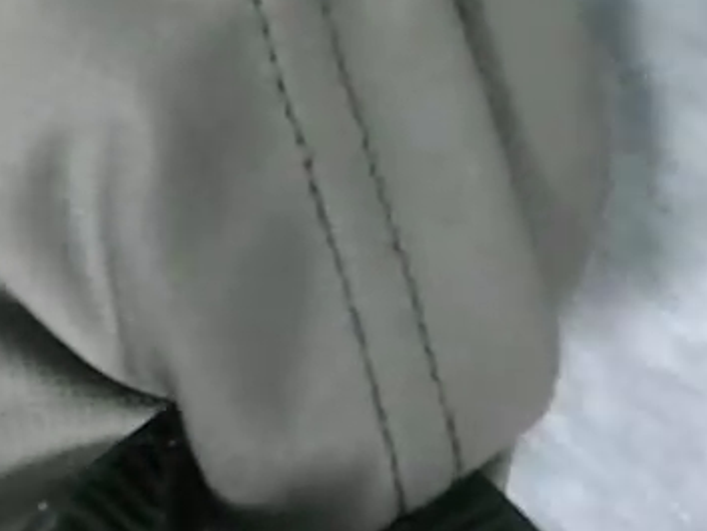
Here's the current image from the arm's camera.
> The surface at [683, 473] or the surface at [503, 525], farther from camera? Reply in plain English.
In this photo, of the surface at [683, 473] and the surface at [503, 525], the more distant one is the surface at [683, 473].
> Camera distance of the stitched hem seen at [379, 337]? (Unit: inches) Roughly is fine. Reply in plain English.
Measured from the camera, the stitched hem seen at [379, 337] is 4 inches away.
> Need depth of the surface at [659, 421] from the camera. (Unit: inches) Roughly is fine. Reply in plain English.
Along the camera's viewing axis, the surface at [659, 421] is 5 inches out.
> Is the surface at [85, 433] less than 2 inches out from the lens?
no
